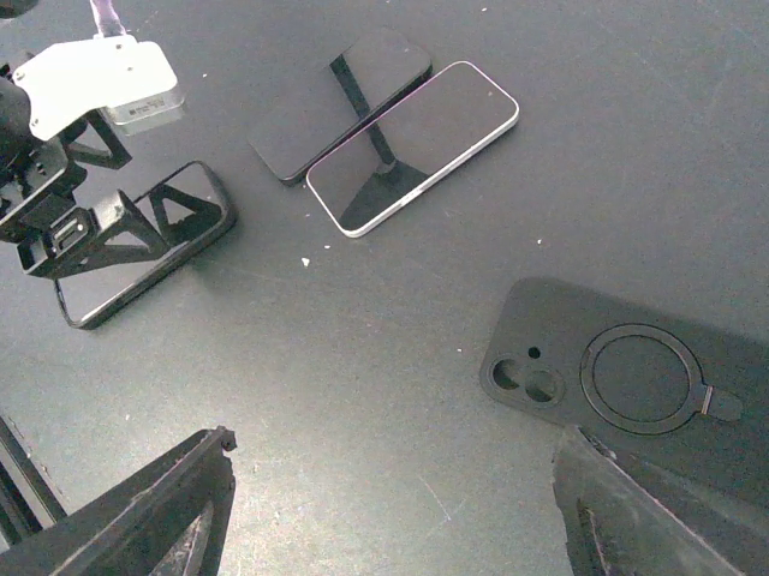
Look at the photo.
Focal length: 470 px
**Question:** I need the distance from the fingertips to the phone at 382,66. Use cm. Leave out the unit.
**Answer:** 33.5

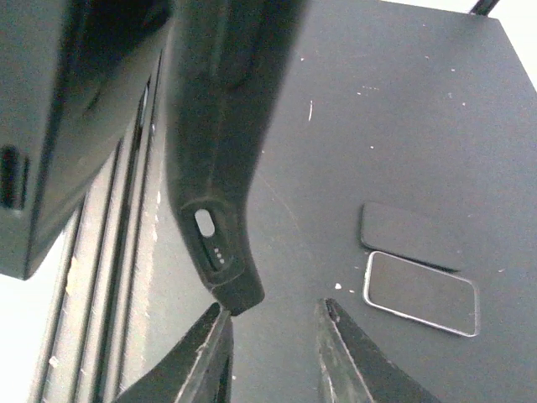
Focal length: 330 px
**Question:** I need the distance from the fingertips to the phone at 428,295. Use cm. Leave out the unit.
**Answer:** 38.4

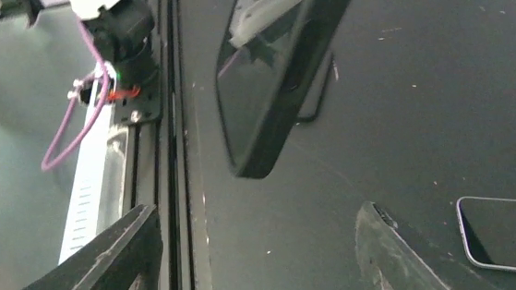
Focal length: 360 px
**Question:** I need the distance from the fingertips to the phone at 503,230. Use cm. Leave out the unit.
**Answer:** 38.1

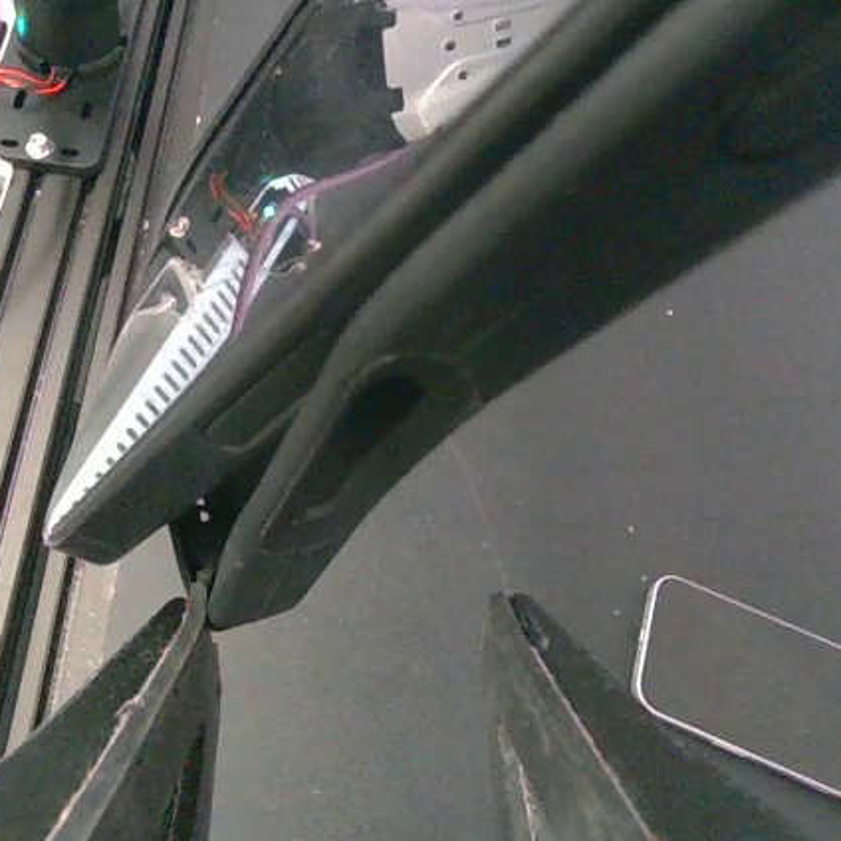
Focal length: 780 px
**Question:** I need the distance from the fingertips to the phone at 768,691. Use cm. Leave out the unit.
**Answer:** 37.6

